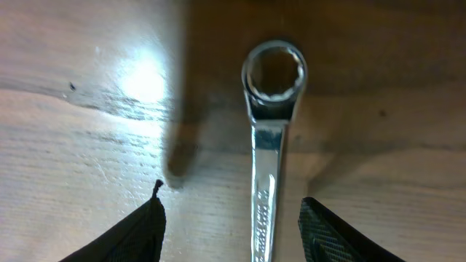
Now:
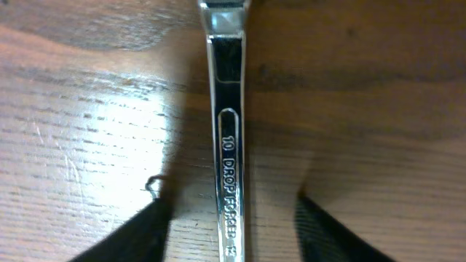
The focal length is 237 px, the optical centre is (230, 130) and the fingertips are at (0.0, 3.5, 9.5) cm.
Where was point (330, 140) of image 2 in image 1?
[350, 187]
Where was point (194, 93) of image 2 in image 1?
[234, 154]
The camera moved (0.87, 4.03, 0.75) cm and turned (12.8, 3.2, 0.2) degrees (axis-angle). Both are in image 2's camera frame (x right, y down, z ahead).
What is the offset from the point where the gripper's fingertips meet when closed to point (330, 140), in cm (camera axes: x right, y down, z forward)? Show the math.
In image 1: (350, 187)
Lens distortion: small
With the camera's turn undone = (350, 187) rotated by (-12.8, -3.2, -0.2) degrees = (343, 244)
Parallax in y = 244 - 140 = 104 px
Pixels from centre = 244 - 130 = 114 px
Depth = (focal length × move down - pixels from centre × move ahead) / parallax = (237 × 4.03 - 114 × 0.75) / 104 = (955.11 - 85.5) / 104 = 869.61 / 104 = 8.4 cm
Right of the camera = (x - centre x) × depth / focal length = (330 - 230) × 8.4 / 237 = 3.5 cm
Down from the camera = (y - centre y) × depth / focal length = (140 - 130) × 8.4 / 237 = 0.4 cm
Offset = (right, down, depth) - fingertips = (3.5, 0.4, 8.4) - (0.0, 3.5, 9.5) = (3.5, -3.1, -1.1) cm
Would closing now pinch that exact spot? no
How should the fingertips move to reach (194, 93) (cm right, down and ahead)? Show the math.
In image 1: (234, 154)
Lens distortion: small
With the camera's turn undone = (234, 154) rotated by (-12.8, -3.2, -0.2) degrees = (221, 210)
Parallax in y = 210 - 93 = 117 px
Pixels from centre = 210 - 130 = 80 px
Depth = (focal length × move down - pixels from centre × move ahead) / parallax = (237 × 4.03 - 80 × 0.75) / 117 = (955.11 - 60) / 117 = 895.11 / 117 = 7.7 cm
Right of the camera = (x - centre x) × depth / focal length = (194 - 230) × 7.7 / 237 = -1.2 cm
Down from the camera = (y - centre y) × depth / focal length = (93 - 130) × 7.7 / 237 = -1.2 cm
Offset = (right, down, depth) - fingertips = (-1.2, -1.2, 7.7) - (0.0, 3.5, 9.5) = (-1.2, -4.7, -1.8) cm
Would closing now pinch that exact spot? no
